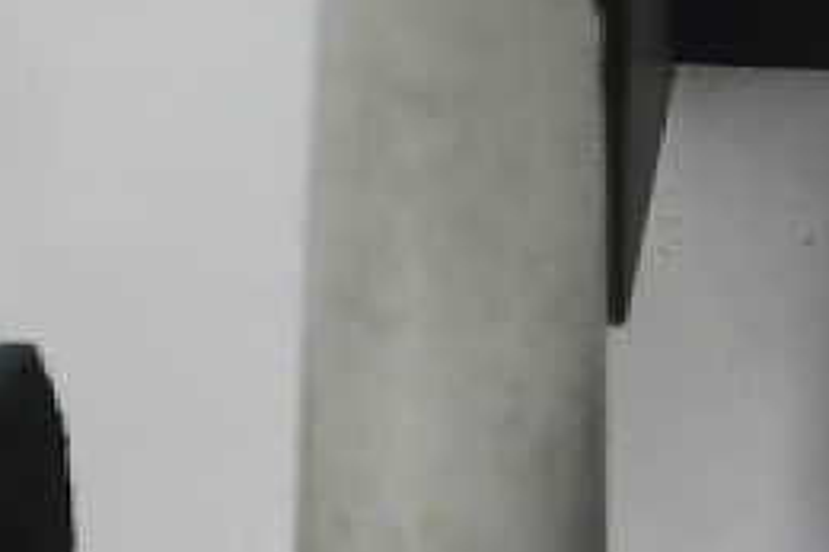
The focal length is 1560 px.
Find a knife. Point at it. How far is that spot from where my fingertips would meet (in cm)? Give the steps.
Where the fingertips would meet: at (469, 462), depth ≈ 12.1 cm
Knife: at (441, 390), depth ≈ 8.6 cm
Ahead = object depth − fingertip depth = 8.6 − 12.1 = -3.5 cm
Right of the fingertips ≈ -0.1 cm
Down from the fingertips ≈ -1.1 cm
Straight-line distance = √(ahead² + right² + down²) = √((-3.5)² + (-0.1)² + (-1.1)²) = 3.7 cm
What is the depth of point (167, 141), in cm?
23.9
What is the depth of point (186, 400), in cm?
24.9
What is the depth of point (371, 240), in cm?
8.7
